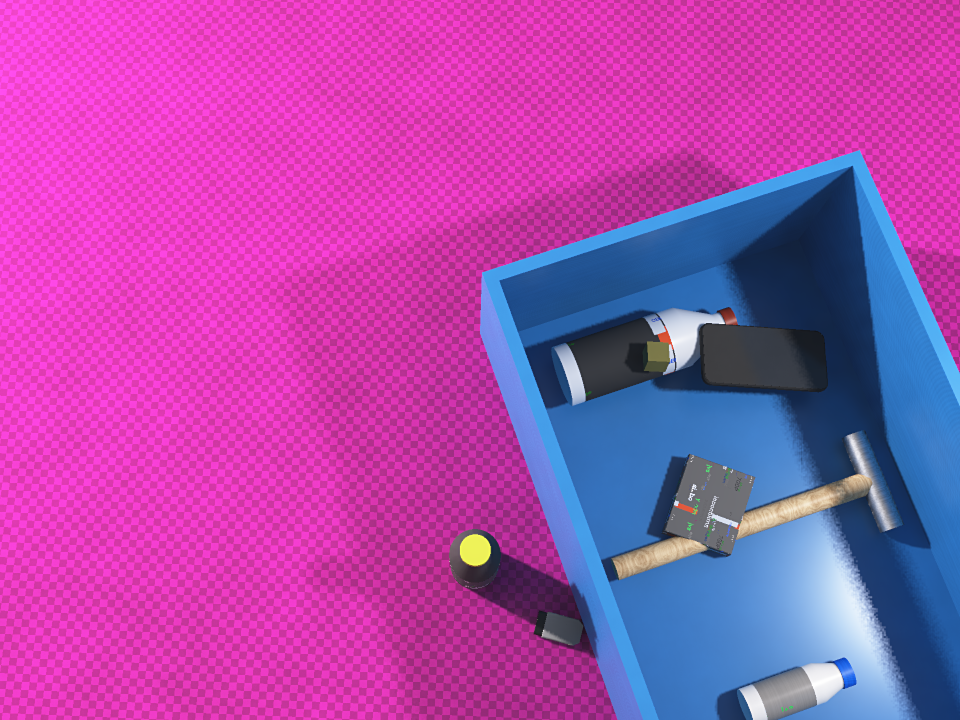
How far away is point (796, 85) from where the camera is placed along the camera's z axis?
60.47 inches

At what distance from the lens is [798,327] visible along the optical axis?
145.7 cm

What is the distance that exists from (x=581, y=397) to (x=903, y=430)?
345 mm

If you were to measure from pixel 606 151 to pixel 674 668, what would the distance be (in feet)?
1.96

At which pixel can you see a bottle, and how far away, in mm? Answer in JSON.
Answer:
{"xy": [795, 690], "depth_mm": 1317}

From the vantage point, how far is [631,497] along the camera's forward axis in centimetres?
140.7

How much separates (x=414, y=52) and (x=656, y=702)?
80.4 cm

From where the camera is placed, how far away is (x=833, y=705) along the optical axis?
1.35 meters

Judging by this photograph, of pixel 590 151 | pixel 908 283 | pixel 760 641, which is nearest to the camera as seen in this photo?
pixel 908 283

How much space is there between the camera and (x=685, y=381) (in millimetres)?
1441

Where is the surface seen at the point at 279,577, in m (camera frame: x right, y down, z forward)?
(-0.218, 0.236, 1.386)

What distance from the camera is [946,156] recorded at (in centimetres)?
151.5

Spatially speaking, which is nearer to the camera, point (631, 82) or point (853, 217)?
point (853, 217)

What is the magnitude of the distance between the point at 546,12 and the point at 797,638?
79.1 cm

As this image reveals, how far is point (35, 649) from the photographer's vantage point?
1.36 metres

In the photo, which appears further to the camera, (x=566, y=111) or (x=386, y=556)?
(x=566, y=111)

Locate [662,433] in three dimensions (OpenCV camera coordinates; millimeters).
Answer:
(204, 82, 1426)

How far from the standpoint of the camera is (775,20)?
61.31 inches
